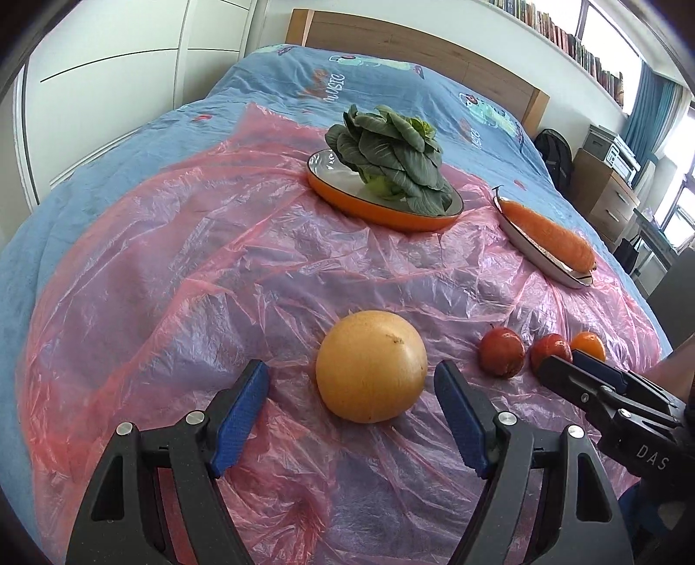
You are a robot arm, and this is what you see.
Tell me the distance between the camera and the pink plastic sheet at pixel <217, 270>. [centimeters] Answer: approx. 13.0 centimeters
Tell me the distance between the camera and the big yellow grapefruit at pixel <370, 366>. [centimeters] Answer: approx. 9.9 centimeters
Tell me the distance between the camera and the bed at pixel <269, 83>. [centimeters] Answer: approx. 64.1 centimeters
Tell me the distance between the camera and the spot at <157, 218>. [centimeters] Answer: approx. 15.0 centimeters
